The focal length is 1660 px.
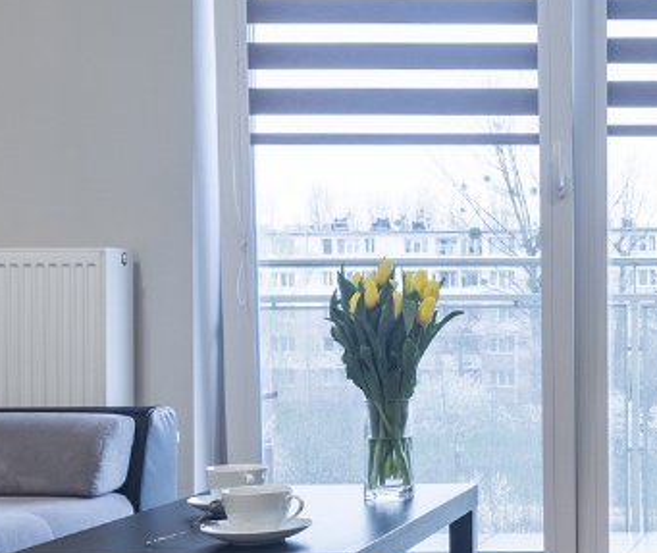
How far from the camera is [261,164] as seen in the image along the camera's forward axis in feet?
16.0

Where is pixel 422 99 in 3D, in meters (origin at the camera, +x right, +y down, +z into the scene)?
(0.27, -0.52, 4.81)

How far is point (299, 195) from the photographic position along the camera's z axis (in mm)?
4868

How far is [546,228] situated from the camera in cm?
477

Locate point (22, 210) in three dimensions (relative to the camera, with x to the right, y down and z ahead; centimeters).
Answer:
(-86, -19, 472)

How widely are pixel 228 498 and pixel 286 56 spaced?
7.50 feet

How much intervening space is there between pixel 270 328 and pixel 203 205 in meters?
0.42

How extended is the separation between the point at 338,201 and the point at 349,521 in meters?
1.96

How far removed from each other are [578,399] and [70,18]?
72.0 inches

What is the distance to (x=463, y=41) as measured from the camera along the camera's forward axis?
480 cm

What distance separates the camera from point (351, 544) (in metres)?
2.73

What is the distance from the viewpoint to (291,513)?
2.91 metres

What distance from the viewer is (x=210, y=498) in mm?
3049

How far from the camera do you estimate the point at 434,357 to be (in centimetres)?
485

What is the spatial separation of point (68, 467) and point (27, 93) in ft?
4.53

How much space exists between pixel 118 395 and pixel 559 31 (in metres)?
1.62

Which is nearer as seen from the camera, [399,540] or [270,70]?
[399,540]

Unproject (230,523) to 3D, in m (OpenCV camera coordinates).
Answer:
(-0.16, 0.41, 2.79)

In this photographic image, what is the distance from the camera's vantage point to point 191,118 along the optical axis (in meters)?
4.69

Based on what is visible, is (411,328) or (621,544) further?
(621,544)

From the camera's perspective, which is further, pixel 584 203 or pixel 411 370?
pixel 584 203
